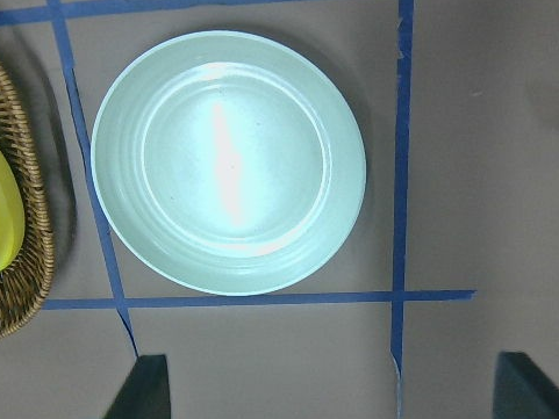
Input: Find the distance between pixel (26, 185) and the camera.
[1] 41.0 cm
[2] 23.0 cm
[3] 7.2 cm
[4] 12.9 cm
Output: [1]
Input: Please determine how far apart pixel (427, 284) and pixel (344, 174) are.
[1] 50.7 cm
[2] 25.0 cm
[3] 12.3 cm
Output: [3]
Input: i need the depth for pixel (45, 117)
[1] 15.9 cm
[2] 9.9 cm
[3] 41.2 cm
[4] 25.6 cm
Output: [3]
Input: Give the depth of pixel (439, 320) relative to the camera.
[1] 22.3 cm
[2] 45.1 cm
[3] 91.5 cm
Output: [2]
Input: Given pixel (66, 5) and pixel (478, 411), return the one farther from the camera.
[1] pixel (66, 5)
[2] pixel (478, 411)
Output: [2]
